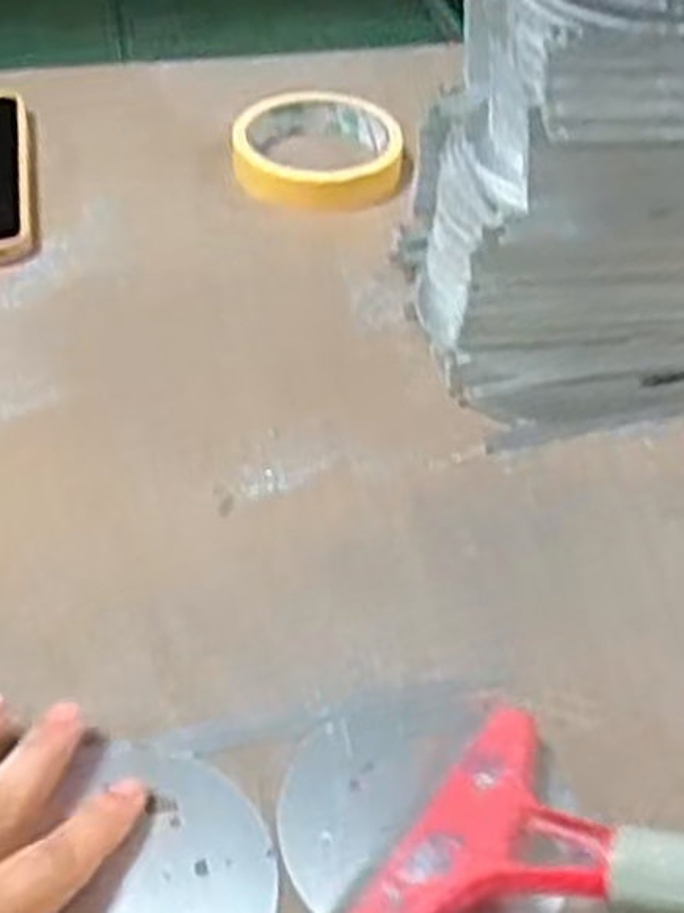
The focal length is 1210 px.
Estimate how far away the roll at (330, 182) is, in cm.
66.3
